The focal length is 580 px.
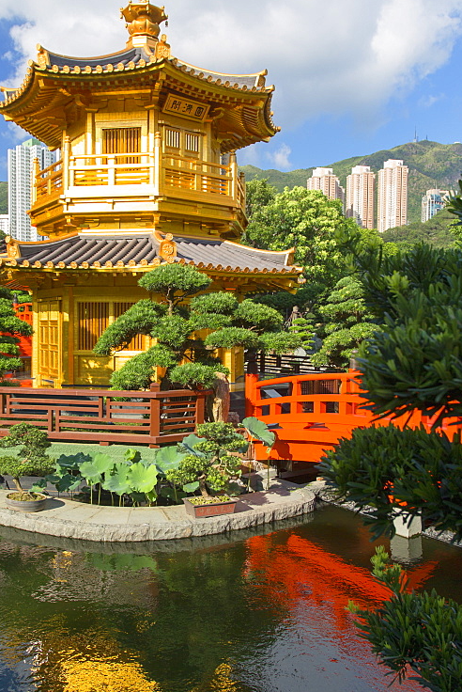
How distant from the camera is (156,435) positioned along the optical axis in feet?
35.2

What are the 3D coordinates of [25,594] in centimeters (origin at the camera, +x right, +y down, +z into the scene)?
(-269, 326, 747)

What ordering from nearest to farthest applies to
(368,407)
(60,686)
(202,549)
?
1. (368,407)
2. (60,686)
3. (202,549)

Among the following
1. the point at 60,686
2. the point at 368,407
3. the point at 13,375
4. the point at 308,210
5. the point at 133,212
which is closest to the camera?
the point at 368,407

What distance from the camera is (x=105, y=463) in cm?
1032

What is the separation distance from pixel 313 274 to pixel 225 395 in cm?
1731

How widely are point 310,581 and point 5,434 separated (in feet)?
22.0

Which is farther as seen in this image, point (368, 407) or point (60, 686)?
point (60, 686)

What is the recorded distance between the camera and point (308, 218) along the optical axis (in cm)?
2873

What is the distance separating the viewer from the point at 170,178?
48.2 ft

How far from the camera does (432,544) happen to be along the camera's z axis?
380 inches

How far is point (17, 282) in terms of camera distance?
15329mm

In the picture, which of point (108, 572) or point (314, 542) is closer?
point (108, 572)

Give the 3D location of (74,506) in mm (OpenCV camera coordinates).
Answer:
(-2808, 2871, 10270)

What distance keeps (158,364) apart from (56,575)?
3.96 m

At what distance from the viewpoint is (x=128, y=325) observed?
10523 mm

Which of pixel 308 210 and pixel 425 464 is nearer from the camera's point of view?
pixel 425 464

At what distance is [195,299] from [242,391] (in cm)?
547

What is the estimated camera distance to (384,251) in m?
3.18

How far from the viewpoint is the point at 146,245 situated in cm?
1375

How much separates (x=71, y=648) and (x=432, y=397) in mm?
5594

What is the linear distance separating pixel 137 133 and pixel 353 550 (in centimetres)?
1105

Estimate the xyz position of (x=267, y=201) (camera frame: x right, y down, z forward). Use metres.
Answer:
(2.50, -10.11, 40.98)
